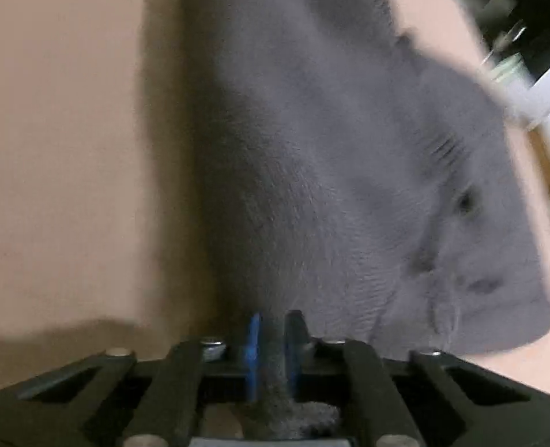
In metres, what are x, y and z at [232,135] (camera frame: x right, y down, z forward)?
(-0.019, -0.038, 0.183)

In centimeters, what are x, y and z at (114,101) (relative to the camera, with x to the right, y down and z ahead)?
(-8.1, -6.2, 19.9)

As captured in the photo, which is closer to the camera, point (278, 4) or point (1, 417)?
point (1, 417)

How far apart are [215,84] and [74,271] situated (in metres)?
0.105

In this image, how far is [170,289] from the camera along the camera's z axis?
18.3 centimetres

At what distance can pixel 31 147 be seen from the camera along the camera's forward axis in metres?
0.167

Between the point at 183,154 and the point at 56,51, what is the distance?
3.51 inches

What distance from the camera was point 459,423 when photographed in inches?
2.63

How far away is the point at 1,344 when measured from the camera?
0.439 feet

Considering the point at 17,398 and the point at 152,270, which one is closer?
the point at 17,398

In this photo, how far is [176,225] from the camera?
0.197 m

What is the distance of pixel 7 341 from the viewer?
13.6 centimetres

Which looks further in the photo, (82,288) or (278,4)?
(278,4)

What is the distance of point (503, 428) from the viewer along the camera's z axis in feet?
0.202

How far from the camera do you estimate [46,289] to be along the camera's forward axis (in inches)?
6.04

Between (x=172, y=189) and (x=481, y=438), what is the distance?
0.174m

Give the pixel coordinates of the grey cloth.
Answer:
(320, 141)

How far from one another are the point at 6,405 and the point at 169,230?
13.3 cm
